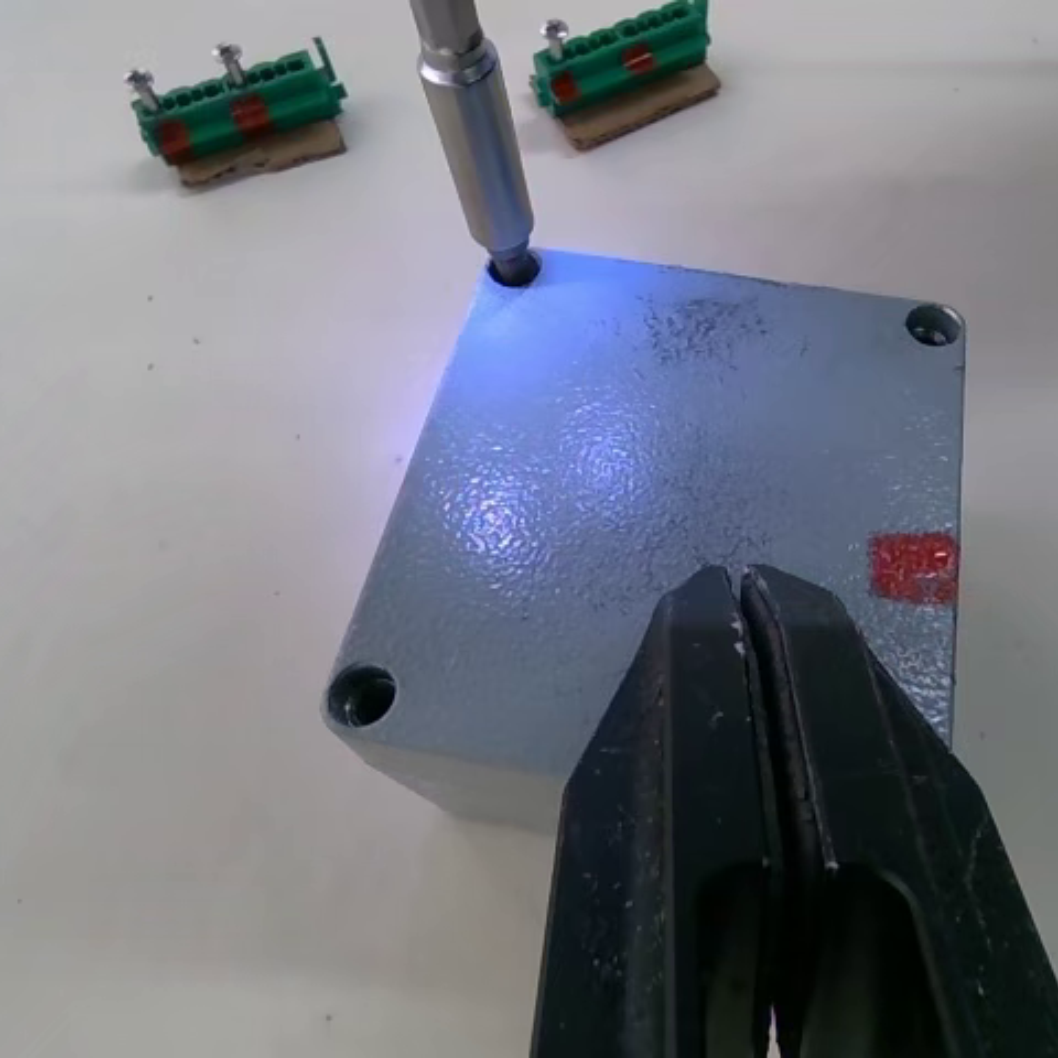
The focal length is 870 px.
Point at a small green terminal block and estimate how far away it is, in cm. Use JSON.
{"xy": [580, 71], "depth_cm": 21.3}
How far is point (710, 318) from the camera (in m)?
0.128
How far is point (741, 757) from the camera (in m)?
0.064
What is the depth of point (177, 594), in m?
0.169
